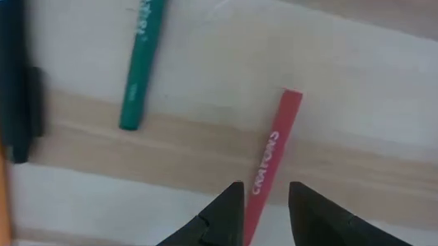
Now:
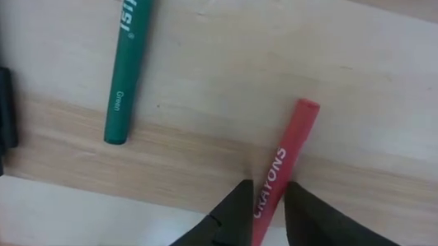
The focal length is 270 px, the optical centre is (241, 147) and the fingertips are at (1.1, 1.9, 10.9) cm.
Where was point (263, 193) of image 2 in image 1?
[260, 171]
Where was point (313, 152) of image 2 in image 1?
[300, 135]
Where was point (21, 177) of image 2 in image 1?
[43, 163]
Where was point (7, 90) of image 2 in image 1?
[37, 87]
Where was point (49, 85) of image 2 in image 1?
[73, 83]
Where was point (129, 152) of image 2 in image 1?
[140, 138]
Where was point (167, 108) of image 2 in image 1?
[173, 99]
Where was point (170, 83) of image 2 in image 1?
[176, 78]
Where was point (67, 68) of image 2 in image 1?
[89, 68]
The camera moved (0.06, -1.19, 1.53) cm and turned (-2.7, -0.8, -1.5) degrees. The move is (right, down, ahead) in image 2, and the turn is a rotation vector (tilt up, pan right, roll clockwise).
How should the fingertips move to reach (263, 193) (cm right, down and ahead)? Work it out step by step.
Match in image 1: (260, 171)
Lens distortion: small
Corrected for the turn = (260, 171) rotated by (2.7, 0.8, 1.5) degrees = (263, 159)
Parallax in y = 159 − 193 = -34 px
Pixels from centre = 159 − 147 = 12 px
Depth = (focal length × move down − pixels from centre × move ahead) / parallax = (270 × (-1.19) − 12 × 1.53) / (-34) = (-321.3 − 18.36) / (-34) = -339.66 / (-34) = 10.0 cm
Right of the camera = (x − centre x) × depth / focal length = (263 − 241) × 10.0 / 270 = 0.8 cm
Down from the camera = (y − centre y) × depth / focal length = (193 − 147) × 10.0 / 270 = 1.7 cm
From the fingertips = (right, down, depth) − fingertips = (0.8, 1.7, 10.0) − (1.1, 1.9, 10.9) = (-0.3, -0.2, -0.9) cm
Between the fingers? yes
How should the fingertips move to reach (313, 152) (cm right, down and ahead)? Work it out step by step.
Match in image 1: (300, 135)
Lens distortion: small
Corrected for the turn = (300, 135) rotated by (2.7, 0.8, 1.5) degrees = (305, 124)
Parallax in y = 124 − 152 = -28 px
Pixels from centre = 124 − 147 = -23 px
Depth = (focal length × move down − pixels from centre × move ahead) / parallax = (270 × (-1.19) − (-23) × 1.53) / (-28) = (-321.3 − (-35.19)) / (-28) = -286.11 / (-28) = 10.2 cm
Right of the camera = (x − centre x) × depth / focal length = (313 − 241) × 10.2 / 270 = 2.7 cm
Down from the camera = (y − centre y) × depth / focal length = (152 − 147) × 10.2 / 270 = 0.2 cm
From the fingertips = (right, down, depth) − fingertips = (2.7, 0.2, 10.2) − (1.1, 1.9, 10.9) = (1.6, -1.7, -0.7) cm
Between the fingers? maybe
